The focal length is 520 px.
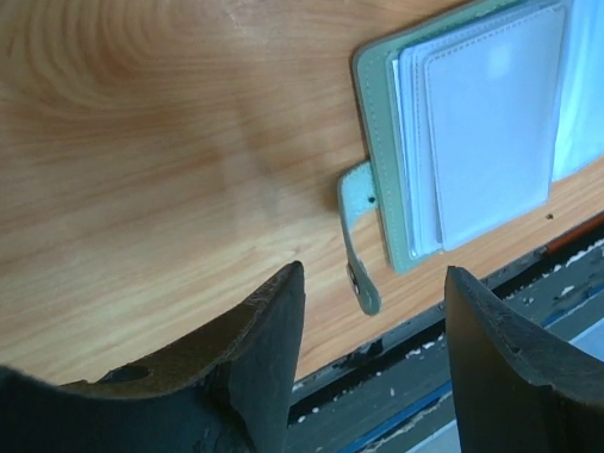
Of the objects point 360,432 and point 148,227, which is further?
point 360,432

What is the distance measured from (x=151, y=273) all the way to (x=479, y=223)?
12.8 centimetres

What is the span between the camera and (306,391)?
0.26 meters

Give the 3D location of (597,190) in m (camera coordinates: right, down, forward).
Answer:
(0.164, -0.020, 0.265)

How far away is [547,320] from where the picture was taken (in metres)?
0.34

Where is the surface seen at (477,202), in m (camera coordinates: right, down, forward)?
(0.070, -0.010, 0.197)

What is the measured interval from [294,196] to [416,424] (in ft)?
0.75

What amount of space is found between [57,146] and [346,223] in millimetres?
92

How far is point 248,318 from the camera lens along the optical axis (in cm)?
10.3

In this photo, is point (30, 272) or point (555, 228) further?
point (555, 228)

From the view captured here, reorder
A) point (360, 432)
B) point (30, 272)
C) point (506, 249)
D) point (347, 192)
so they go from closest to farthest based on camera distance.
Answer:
point (30, 272) → point (347, 192) → point (506, 249) → point (360, 432)

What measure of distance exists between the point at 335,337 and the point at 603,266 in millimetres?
228

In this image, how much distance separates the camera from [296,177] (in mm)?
163

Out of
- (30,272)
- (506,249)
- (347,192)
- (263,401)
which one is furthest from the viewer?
(506,249)

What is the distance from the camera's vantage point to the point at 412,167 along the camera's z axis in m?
0.17

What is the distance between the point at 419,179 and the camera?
178mm

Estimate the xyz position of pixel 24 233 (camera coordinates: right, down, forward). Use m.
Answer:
(-0.067, 0.002, 0.136)

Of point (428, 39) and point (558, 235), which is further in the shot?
point (558, 235)

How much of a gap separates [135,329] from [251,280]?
0.129ft

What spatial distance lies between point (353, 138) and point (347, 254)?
4.8 cm

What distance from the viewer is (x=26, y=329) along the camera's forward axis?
0.506 feet

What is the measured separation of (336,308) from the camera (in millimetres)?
217

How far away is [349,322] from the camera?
229mm
